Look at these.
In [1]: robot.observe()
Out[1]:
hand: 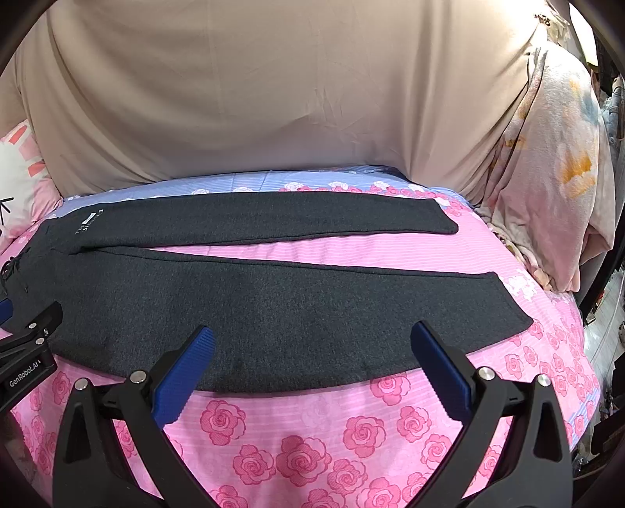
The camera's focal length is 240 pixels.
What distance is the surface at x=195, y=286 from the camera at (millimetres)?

245mm

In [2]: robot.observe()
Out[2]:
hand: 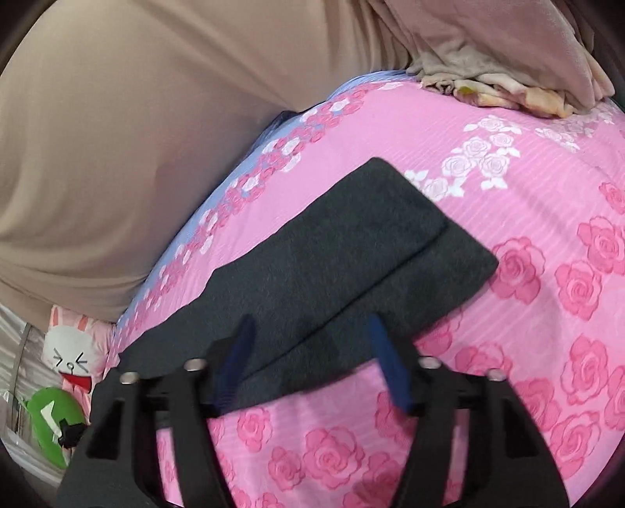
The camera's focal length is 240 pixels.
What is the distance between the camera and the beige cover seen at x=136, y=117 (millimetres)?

292mm

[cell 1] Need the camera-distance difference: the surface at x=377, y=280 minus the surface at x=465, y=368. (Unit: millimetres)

208mm

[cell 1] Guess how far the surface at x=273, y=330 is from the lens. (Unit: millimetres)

213mm

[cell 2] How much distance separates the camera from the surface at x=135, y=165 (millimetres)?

350mm

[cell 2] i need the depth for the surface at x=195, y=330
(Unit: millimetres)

246mm

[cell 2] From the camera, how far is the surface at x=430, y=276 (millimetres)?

123mm

